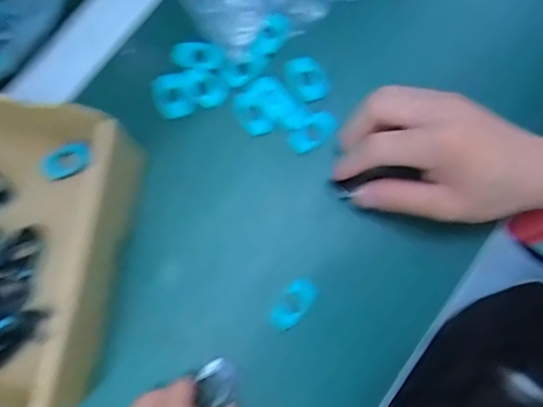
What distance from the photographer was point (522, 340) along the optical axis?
379 mm

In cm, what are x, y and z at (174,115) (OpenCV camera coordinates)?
(-6.9, -6.2, 35.1)

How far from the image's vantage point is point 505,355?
0.377m

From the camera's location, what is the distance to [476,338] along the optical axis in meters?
0.404

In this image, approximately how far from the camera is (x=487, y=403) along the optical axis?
354mm

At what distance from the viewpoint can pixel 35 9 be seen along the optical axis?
0.351m

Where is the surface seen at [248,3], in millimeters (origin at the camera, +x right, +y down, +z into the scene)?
(-15, -133, 329)

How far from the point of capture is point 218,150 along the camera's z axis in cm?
35.0

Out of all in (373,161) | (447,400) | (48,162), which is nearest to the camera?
(373,161)

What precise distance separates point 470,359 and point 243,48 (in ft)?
0.961

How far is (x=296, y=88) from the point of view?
0.360 meters

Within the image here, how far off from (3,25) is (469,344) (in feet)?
1.395

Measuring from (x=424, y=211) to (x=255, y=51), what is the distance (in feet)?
0.536

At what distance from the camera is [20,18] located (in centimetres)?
34.8

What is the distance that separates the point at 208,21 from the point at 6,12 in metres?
0.140

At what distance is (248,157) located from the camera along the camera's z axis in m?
0.349

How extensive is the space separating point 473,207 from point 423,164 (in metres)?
0.043

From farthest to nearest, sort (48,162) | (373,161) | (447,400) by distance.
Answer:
(447,400) → (48,162) → (373,161)

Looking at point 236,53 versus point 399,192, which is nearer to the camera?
point 399,192

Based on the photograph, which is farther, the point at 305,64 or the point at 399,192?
the point at 305,64

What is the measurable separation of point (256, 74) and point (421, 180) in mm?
136

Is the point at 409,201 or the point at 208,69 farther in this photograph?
the point at 208,69

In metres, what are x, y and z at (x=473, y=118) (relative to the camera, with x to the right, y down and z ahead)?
(0.117, -0.049, 0.290)
